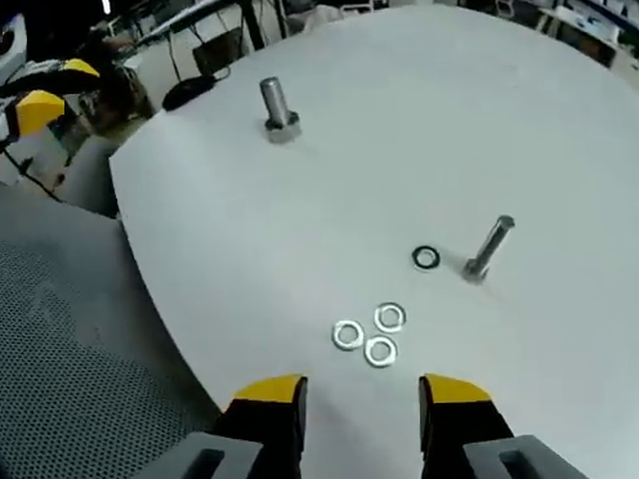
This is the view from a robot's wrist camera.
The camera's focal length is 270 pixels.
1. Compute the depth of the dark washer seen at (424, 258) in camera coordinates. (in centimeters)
17.0
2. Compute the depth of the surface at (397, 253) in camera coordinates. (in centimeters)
17.6
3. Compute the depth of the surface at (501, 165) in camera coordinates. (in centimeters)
19.9
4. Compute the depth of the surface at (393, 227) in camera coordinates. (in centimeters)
18.7
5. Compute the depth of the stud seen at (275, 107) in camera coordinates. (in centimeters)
24.1
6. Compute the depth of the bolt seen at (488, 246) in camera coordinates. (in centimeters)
12.4
